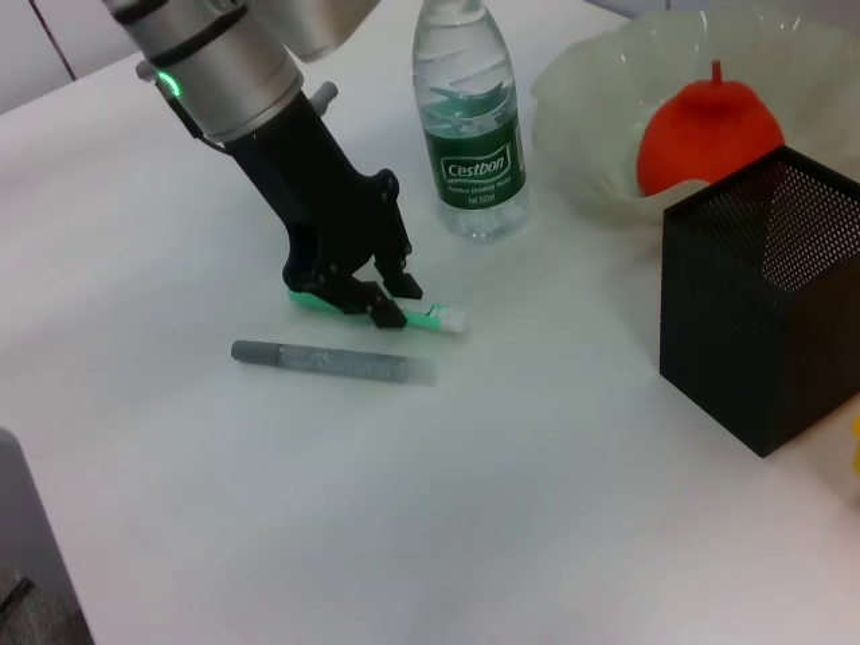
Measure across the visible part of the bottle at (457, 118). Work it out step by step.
True size ≈ 5.7 cm
Edge pixels: (423, 124), (517, 110)
Size in the image = √((517 − 423)² + (124 − 110)²) = 95 px
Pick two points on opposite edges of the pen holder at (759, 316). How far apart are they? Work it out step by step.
True size ≈ 13.7 cm
Edge pixels: (759, 160), (759, 454)
Size in the image = 454 − 160 = 294 px
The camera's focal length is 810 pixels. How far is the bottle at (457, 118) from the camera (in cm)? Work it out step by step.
Depth = focal length × true size ÷ size in the image = 810 × 5.7 ÷ 95 = 48.6 cm
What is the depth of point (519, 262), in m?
0.52
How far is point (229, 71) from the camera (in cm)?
36.5
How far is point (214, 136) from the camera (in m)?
0.39
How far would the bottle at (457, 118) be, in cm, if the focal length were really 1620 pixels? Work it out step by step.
Depth = focal length × true size ÷ size in the image = 1620 × 5.7 ÷ 95 = 97.2 cm
